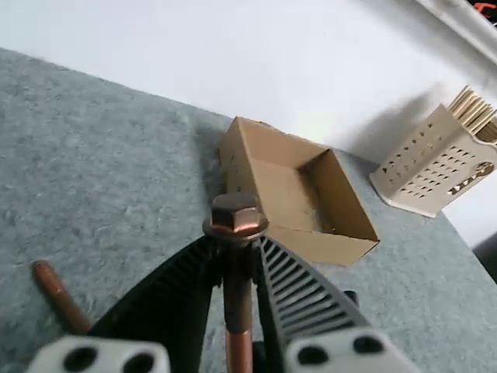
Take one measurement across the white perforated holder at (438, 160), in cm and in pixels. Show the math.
True span: about 15.5 cm
Edge pixels: (397, 207), (471, 132)
Apparent span = sqrt((471 - 397)^2 + (207 - 132)^2) = 105 px
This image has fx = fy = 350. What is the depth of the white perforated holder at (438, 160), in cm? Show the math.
Distance from the camera = focal length * true span / apparent span = 350 * 15.5 / 105 = 51.7 cm
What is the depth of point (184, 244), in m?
0.31
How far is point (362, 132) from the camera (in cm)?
58.3
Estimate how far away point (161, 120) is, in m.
0.40
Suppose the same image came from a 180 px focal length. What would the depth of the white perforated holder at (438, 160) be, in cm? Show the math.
Distance from the camera = focal length * true span / apparent span = 180 * 15.5 / 105 = 26.6 cm
